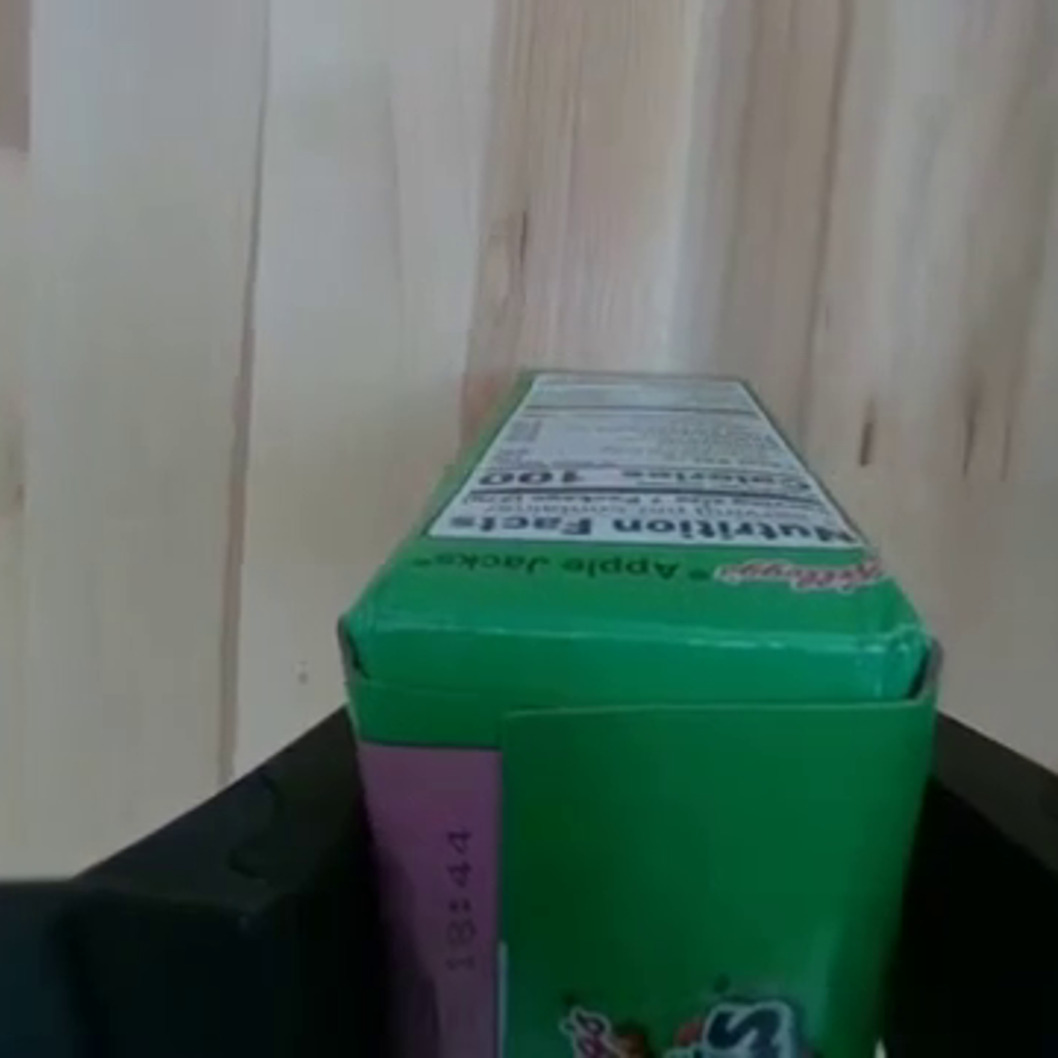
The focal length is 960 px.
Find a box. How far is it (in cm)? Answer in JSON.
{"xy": [639, 659], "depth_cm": 6.3}
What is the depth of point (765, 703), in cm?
6.4
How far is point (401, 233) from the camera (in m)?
0.20
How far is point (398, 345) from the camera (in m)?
0.21
